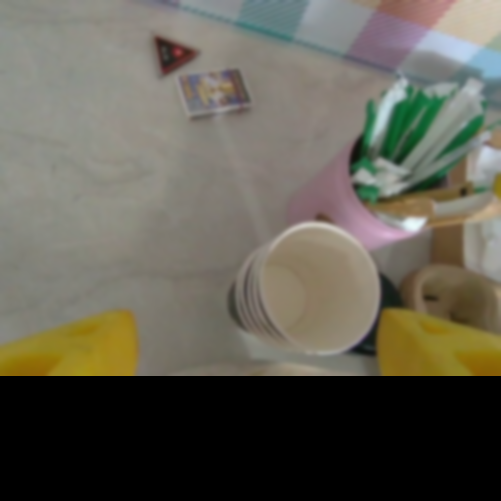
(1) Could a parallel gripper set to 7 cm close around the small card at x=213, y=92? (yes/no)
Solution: No
